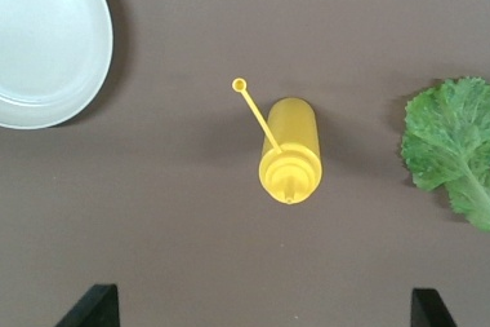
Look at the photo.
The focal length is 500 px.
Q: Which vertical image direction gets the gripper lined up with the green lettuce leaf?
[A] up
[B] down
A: A
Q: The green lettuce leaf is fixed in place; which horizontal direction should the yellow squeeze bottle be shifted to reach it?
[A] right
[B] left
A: A
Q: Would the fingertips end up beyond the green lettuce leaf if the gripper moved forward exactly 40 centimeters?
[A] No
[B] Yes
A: B
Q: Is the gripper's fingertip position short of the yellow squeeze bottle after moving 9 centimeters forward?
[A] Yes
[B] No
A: A
